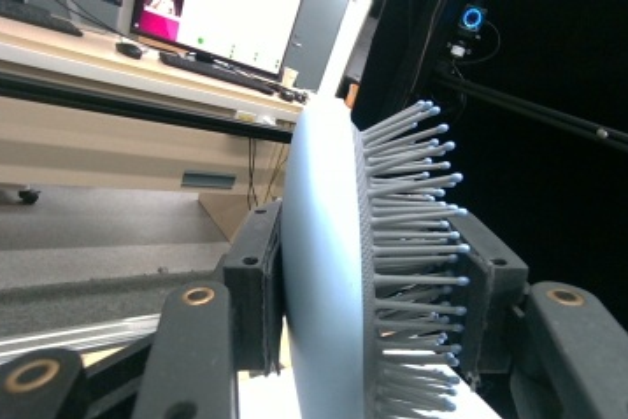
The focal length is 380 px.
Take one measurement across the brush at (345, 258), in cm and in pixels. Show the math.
True size ~ 4.0 cm
Edge pixels: (284, 260), (457, 256)
Apparent size = sqrt((457 - 284)**2 + (260 - 256)**2) = 173 px
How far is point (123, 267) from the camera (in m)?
1.43
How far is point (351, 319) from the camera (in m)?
0.07
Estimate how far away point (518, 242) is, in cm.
120.9
